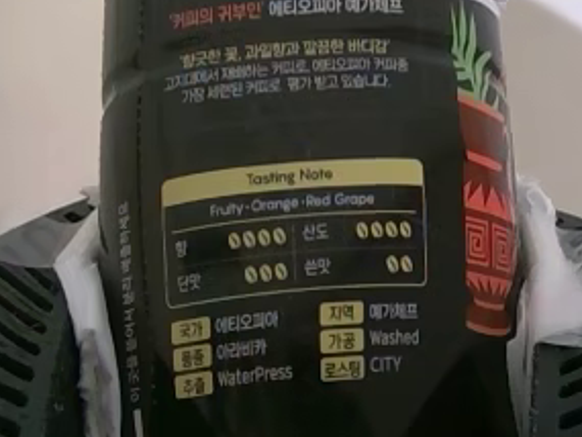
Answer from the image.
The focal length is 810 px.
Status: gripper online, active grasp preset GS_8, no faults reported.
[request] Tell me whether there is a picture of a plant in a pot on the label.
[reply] Yes, a green plant in a red pot is pictured on the label.
[request] What is the true 3D distance from pixel (21,270) to the dark-labelled bottle at (297,131)? I need it in centimetres.
[reply] 3.8 centimeters
[request] Guess how far pixel (3,391) is from the lens. I need it in centimetres.
[reply] 8.6 centimeters
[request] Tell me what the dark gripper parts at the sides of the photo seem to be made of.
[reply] Black plastic
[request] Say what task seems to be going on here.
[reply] Gripping a coffee drink container
[request] Distance of the dark-labelled bottle at (297,131) from camera < 8 centimeters? Answer yes or no.
[reply] No
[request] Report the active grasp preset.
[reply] GS_8
